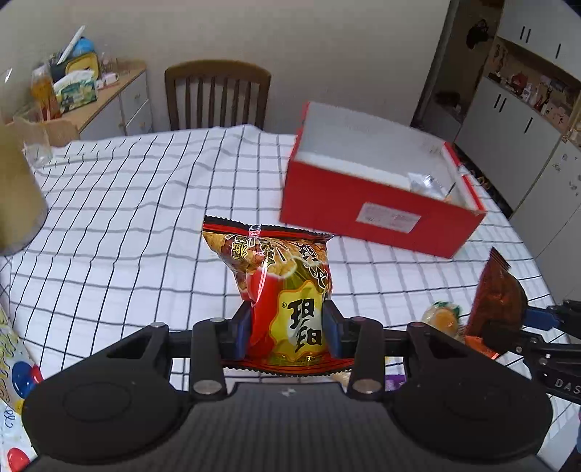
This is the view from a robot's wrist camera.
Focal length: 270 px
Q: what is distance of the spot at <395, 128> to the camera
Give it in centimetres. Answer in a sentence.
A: The range from the camera to the spot at <395, 128> is 44.0 centimeters.
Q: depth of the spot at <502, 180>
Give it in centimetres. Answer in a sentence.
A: The z-distance from the camera to the spot at <502, 180> is 170.6 centimeters.
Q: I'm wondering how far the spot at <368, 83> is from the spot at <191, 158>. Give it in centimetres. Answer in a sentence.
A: Measured in 3D, the distance from the spot at <191, 158> to the spot at <368, 83> is 100.7 centimeters.
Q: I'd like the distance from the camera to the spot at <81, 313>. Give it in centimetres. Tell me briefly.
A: The depth of the spot at <81, 313> is 24.7 centimeters.
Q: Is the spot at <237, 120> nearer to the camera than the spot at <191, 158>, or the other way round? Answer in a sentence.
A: Checking the spot at <191, 158> against the spot at <237, 120>, the one with less depth is the spot at <191, 158>.
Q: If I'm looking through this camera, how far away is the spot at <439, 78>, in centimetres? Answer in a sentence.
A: Judging by eye, the spot at <439, 78> is 227.3 centimeters from the camera.
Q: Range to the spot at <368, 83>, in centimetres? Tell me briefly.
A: The depth of the spot at <368, 83> is 106.1 centimeters.
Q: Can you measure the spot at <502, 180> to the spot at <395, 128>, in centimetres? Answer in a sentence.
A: Going straight from the spot at <502, 180> to the spot at <395, 128> covers 207.3 centimeters.
